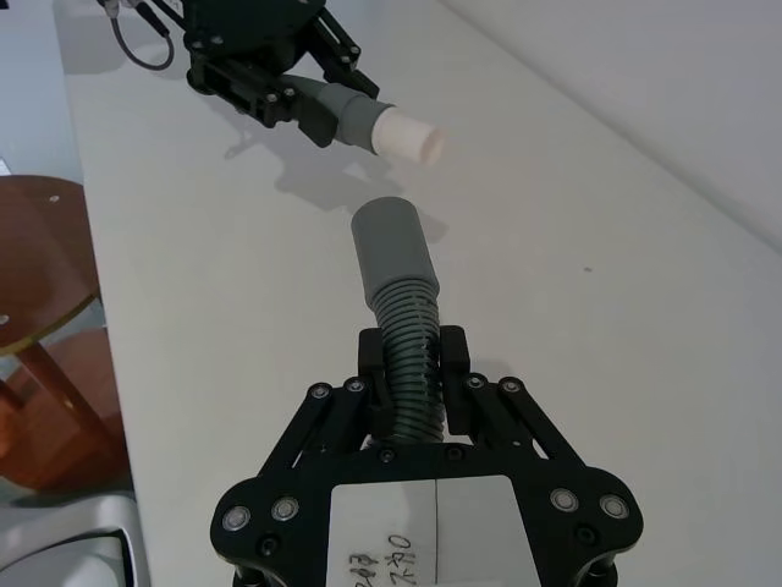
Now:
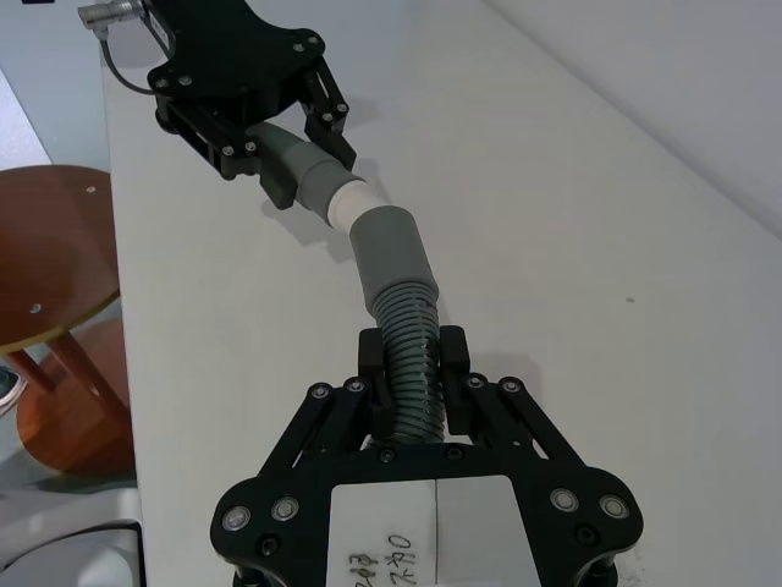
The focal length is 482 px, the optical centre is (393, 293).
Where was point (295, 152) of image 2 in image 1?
moved
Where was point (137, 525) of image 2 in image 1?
[120, 532]
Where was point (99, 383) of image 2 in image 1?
[73, 395]
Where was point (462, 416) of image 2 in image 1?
on the gripper
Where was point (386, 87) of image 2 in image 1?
hidden
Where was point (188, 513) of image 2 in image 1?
[179, 490]
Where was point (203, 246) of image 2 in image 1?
[178, 241]
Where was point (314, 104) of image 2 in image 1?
moved
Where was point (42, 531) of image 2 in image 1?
[19, 545]
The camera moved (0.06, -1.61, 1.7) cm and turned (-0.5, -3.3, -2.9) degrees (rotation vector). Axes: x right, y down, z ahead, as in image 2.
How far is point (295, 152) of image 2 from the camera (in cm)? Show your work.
In image 1: it moved, so can't triangulate
Estimated depth: about 22.3 cm
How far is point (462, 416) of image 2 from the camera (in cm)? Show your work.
In image 1: it moves with the camera, so can't triangulate
Estimated depth: about 15.0 cm
